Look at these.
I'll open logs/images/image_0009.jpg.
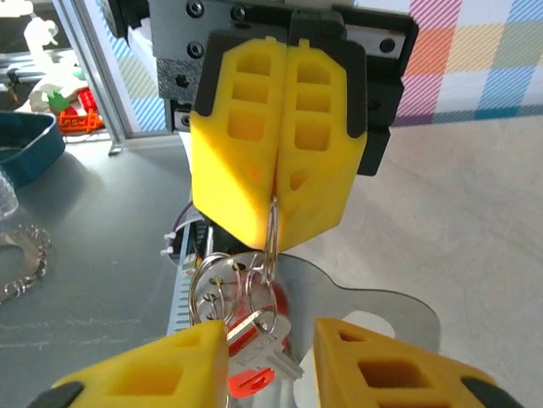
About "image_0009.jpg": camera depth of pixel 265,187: 10 cm
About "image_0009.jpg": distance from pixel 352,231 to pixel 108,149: 51 cm
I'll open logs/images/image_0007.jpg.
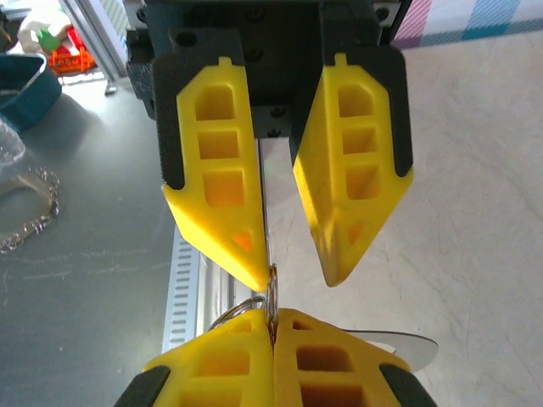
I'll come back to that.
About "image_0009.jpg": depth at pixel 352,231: 56 cm
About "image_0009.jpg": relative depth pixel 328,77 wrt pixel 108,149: -64 cm
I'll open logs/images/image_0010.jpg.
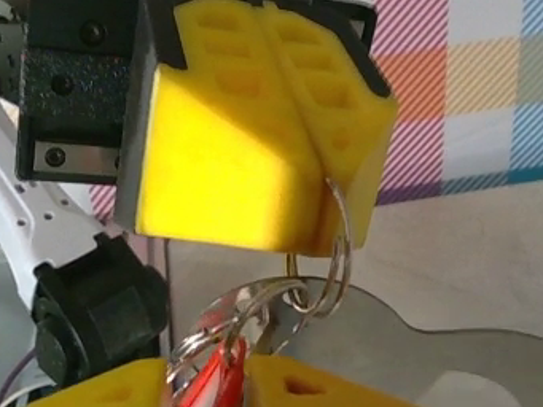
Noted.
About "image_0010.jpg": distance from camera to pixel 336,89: 13 cm
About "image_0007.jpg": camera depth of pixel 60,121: 65 cm
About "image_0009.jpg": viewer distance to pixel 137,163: 72 cm
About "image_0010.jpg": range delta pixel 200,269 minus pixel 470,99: -11 cm
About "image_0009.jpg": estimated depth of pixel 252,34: 13 cm
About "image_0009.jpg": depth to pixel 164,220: 61 cm
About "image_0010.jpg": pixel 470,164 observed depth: 81 cm
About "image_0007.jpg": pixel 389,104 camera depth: 10 cm
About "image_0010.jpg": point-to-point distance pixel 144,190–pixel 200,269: 55 cm
